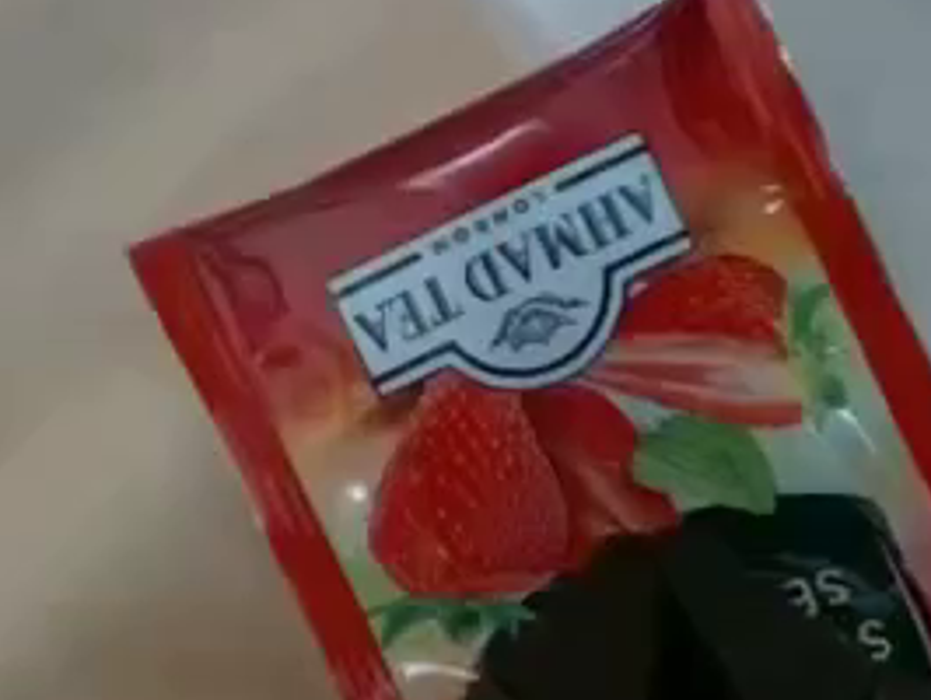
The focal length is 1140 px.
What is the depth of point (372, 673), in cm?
10.5
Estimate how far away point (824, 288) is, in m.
0.108
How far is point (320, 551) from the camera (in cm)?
10.6
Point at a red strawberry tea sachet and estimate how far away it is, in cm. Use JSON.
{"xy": [544, 334], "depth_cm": 10.7}
